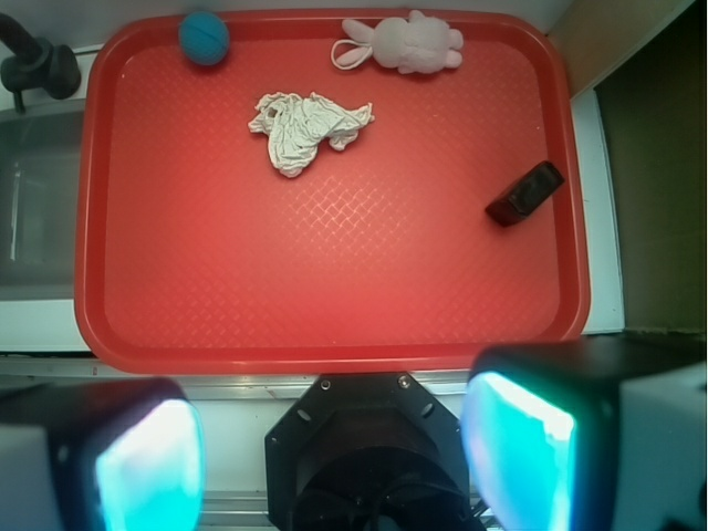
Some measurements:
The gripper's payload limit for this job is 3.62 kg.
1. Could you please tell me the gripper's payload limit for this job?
3.62 kg
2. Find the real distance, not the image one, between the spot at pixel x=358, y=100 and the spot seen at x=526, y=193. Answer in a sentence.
The distance from the spot at pixel x=358, y=100 to the spot seen at x=526, y=193 is 152 mm.
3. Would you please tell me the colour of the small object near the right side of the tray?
The small object near the right side is black.
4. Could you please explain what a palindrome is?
A palindrome is a word or phrase that reads the same forwards and backwards.
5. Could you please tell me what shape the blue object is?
Round, like a ball
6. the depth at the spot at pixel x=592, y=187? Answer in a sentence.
The spot at pixel x=592, y=187 sits 309 mm from the camera.
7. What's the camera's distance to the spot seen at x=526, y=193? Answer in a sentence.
From the lens, the spot seen at x=526, y=193 is about 256 mm away.
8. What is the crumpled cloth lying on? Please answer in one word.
Tray
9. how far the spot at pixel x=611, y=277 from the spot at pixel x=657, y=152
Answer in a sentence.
The 3D distance between the spot at pixel x=611, y=277 and the spot at pixel x=657, y=152 comes to 108 mm.
